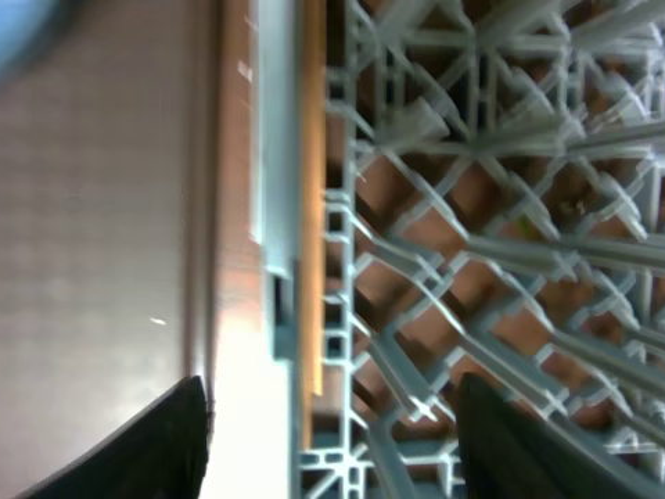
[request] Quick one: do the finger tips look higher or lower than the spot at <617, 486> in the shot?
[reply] higher
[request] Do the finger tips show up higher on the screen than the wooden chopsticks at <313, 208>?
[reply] no
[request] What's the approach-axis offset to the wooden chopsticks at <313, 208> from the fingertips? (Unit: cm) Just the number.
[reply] 13.7
